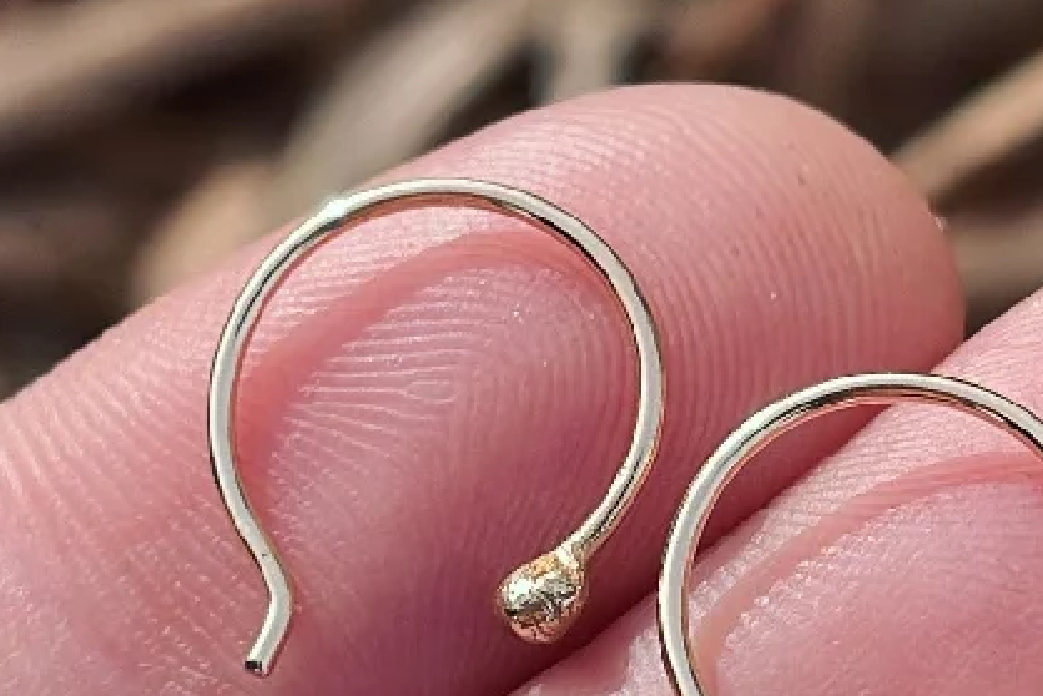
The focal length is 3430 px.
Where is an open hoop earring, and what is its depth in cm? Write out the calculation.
Location: (532, 580)
Edges: (213, 365), (652, 445)
Span in the image = sqrt((652 - 213)^2 + (445 - 365)^2) = 446 px
Physical span ≈ 1.3 cm
Distance from the camera = focal length * physical span / span in the image = 3430 * 1.3 / 446 = 10.0 cm
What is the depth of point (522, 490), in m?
0.101
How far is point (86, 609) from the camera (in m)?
0.101
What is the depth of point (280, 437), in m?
0.101
